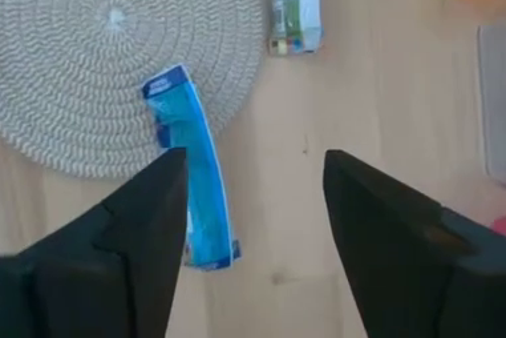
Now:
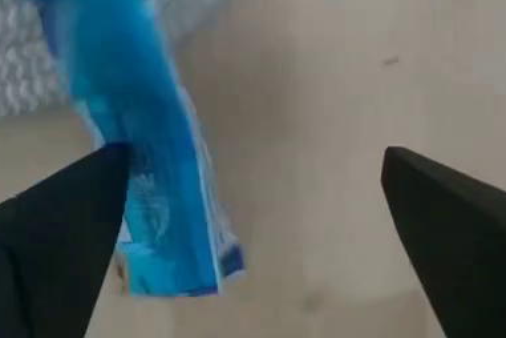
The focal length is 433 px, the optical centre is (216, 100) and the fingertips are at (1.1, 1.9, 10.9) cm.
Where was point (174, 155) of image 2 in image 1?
[210, 186]
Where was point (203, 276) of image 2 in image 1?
[225, 251]
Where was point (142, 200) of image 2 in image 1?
[196, 207]
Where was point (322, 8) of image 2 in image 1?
[271, 128]
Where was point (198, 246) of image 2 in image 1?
[223, 234]
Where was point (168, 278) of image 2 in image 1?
[209, 251]
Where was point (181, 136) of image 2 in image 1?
[216, 178]
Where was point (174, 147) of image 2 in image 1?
[213, 184]
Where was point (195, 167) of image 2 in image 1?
[222, 194]
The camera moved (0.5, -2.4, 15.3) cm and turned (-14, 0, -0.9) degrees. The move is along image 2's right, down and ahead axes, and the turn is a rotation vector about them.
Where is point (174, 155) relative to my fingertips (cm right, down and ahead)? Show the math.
Match in image 1: (210, 186)
Lens distortion: small
With the camera's turn undone = (210, 186) rotated by (14, 0, 0.9) degrees = (210, 79)
Parallax in y = 79 − 155 = -76 px
Pixels from centre = 79 − 100 = -21 px
Depth = (focal length × move down − pixels from centre × move ahead) / parallax = (433 × (-2.4) − (-21) × 15.3) / (-76) = (-1039.2 − (-321.3)) / (-76) = -717.9 / (-76) = 9.4 cm
Right of the camera = (x − centre x) × depth / focal length = (174 − 216) × 9.4 / 433 = -0.9 cm
Down from the camera = (y − centre y) × depth / focal length = (155 − 100) × 9.4 / 433 = 1.2 cm
Offset = (right, down, depth) − fingertips = (-0.9, 1.2, 9.4) − (1.1, 1.9, 10.9) = (-2.0, -0.7, -1.5) cm
Between the fingers? maybe
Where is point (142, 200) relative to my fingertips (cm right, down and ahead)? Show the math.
Match in image 1: (196, 207)
Lens distortion: small
With the camera's turn undone = (196, 207) rotated by (14, 0, 0.9) degrees = (196, 99)
Parallax in y = 99 − 200 = -101 px
Pixels from centre = 99 − 100 = -1 px
Depth = (focal length × move down − pixels from centre × move ahead) / parallax = (433 × (-2.4) − (-1) × 15.3) / (-101) = (-1039.2 − (-15.3)) / (-101) = -1023.9 / (-101) = 10.1 cm
Right of the camera = (x − centre x) × depth / focal length = (142 − 216) × 10.1 / 433 = -1.7 cm
Down from the camera = (y − centre y) × depth / focal length = (200 − 100) × 10.1 / 433 = 2.3 cm
Offset = (right, down, depth) − fingertips = (-1.7, 2.3, 10.1) − (1.1, 1.9, 10.9) = (-2.8, 0.4, -0.8) cm
Between the fingers? maybe
